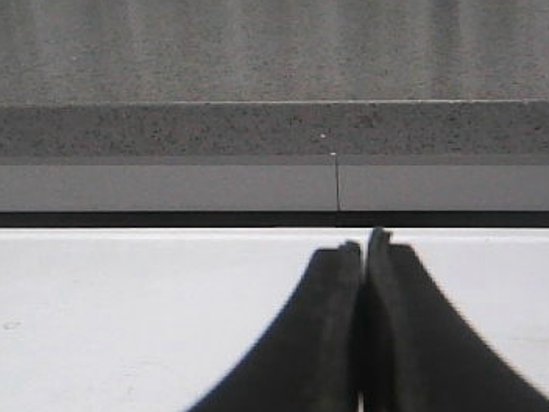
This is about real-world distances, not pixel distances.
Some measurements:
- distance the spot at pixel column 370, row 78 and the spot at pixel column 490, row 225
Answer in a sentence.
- The spot at pixel column 370, row 78 and the spot at pixel column 490, row 225 sit about 138 mm from each other.
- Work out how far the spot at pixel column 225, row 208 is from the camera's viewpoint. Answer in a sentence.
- The z-distance from the camera to the spot at pixel column 225, row 208 is 580 mm.
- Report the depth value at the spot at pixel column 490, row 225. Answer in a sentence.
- In this image, the depth of the spot at pixel column 490, row 225 is roughly 547 mm.
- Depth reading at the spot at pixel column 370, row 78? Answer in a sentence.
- Along the camera's viewing axis, the spot at pixel column 370, row 78 is 554 mm out.
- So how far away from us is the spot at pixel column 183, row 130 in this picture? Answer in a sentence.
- The depth of the spot at pixel column 183, row 130 is 541 mm.
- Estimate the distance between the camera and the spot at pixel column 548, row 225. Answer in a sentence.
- The spot at pixel column 548, row 225 has a depth from the camera of 535 mm.
